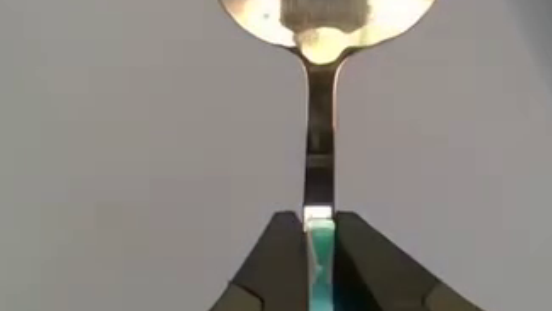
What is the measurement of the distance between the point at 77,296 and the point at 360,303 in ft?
0.446

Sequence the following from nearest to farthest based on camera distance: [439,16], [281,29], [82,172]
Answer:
[281,29] < [82,172] < [439,16]

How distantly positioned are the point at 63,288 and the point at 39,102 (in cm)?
6.7

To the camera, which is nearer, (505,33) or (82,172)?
(82,172)

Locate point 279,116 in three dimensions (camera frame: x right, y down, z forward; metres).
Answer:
(0.001, -0.015, 0.215)

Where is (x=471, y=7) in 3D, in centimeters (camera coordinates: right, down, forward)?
(8.5, -6.5, 24.4)

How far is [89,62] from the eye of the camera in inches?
8.07

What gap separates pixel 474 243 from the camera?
218 mm

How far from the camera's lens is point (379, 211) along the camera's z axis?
21.3cm

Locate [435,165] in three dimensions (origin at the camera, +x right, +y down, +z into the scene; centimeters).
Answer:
(6.3, 0.4, 22.2)

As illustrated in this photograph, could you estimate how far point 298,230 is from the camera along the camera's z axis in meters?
0.097

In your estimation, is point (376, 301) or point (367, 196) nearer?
point (376, 301)

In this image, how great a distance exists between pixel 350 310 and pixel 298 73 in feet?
0.487

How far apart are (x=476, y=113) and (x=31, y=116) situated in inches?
6.87

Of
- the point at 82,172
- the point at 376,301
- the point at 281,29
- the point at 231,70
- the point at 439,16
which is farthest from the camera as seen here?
the point at 439,16

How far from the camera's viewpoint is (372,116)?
0.222 metres

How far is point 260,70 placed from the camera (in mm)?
218

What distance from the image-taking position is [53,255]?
0.186m

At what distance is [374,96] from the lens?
0.736 ft

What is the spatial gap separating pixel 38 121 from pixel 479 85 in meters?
0.176

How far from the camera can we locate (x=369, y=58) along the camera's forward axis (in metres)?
0.228

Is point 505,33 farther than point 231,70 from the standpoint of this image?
Yes
